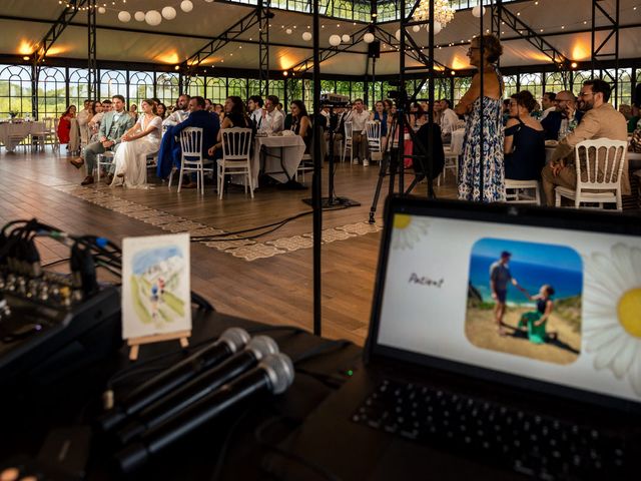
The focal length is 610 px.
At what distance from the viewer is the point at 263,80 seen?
19.5 meters

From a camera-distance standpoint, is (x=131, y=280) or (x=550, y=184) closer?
(x=131, y=280)

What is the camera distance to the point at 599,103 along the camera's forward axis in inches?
197

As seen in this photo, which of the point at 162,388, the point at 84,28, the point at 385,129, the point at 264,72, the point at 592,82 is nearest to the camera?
the point at 162,388

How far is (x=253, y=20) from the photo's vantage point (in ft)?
56.0

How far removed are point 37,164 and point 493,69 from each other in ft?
30.7

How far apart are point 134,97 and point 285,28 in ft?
16.7

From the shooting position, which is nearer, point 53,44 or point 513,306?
point 513,306

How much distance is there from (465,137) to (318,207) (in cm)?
373

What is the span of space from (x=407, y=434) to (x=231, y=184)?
8.07m

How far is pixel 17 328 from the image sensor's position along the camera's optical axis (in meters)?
0.78

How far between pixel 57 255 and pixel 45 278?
3.25 metres

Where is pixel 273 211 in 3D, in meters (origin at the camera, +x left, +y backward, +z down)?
(0.47, -6.12, -0.29)

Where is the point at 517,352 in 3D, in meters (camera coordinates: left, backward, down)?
(-0.24, -0.74, 0.14)

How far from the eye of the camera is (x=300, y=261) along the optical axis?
400cm

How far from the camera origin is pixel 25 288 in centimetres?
86

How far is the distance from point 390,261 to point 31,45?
17.5m

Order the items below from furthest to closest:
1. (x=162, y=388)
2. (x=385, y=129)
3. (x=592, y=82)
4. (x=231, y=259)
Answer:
1. (x=385, y=129)
2. (x=592, y=82)
3. (x=231, y=259)
4. (x=162, y=388)

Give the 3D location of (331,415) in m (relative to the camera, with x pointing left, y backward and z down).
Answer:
(-0.01, -0.69, 0.20)

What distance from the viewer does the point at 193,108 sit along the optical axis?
7805mm

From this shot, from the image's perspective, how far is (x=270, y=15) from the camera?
14.9 metres

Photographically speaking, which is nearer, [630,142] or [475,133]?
[475,133]

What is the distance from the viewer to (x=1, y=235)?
1031mm
